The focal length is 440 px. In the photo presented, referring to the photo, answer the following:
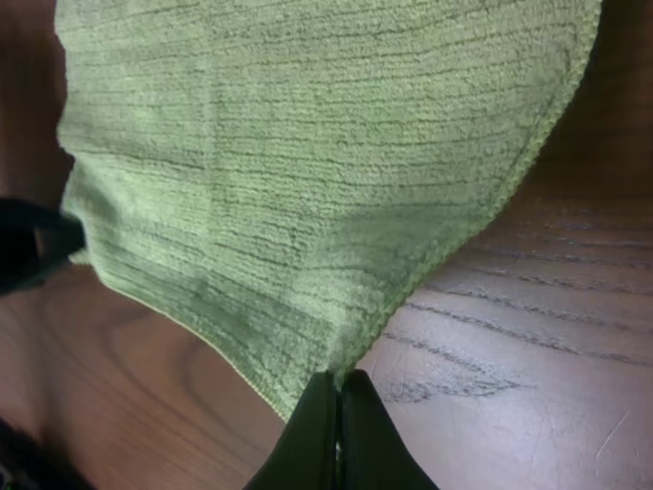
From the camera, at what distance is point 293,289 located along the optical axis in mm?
184

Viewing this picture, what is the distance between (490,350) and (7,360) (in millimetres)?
522

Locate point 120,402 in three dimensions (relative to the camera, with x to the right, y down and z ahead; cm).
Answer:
(-15.0, 11.4, 32.2)

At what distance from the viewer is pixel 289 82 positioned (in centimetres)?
16.9

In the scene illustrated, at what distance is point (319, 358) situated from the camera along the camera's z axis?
173 mm

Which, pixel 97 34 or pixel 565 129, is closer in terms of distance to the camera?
pixel 565 129

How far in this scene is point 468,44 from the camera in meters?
0.127

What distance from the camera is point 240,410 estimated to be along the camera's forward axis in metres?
0.236

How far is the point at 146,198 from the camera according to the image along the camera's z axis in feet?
0.797

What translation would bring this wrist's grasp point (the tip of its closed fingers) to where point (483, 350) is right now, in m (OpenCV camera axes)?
(0.051, 0.001, 0.051)

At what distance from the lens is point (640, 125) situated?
4.33 inches

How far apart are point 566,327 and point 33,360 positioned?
1.526 ft

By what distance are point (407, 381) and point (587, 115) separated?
0.353ft

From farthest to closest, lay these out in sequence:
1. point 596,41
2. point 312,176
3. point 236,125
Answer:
1. point 236,125
2. point 312,176
3. point 596,41

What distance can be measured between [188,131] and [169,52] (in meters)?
0.040

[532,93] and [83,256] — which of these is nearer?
[532,93]

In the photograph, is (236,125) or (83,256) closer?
(236,125)

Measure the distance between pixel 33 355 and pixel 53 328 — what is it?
0.073 meters

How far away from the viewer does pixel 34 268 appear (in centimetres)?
28.2

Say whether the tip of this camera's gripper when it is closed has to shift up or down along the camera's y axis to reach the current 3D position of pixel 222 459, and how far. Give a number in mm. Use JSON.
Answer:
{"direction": "down", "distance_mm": 89}

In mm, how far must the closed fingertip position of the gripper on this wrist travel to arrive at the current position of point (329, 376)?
10

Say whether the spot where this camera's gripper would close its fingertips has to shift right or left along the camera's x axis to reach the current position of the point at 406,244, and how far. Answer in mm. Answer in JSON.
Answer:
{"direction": "right", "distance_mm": 26}

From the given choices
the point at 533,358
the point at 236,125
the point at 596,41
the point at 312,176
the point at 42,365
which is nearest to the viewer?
the point at 596,41

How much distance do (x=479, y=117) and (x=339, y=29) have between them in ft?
0.198

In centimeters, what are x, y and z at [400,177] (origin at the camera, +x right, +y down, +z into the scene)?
(2.5, -2.3, 14.8)

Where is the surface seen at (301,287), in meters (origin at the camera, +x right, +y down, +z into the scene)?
(-0.010, 0.017, 0.180)

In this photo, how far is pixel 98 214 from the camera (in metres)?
0.278
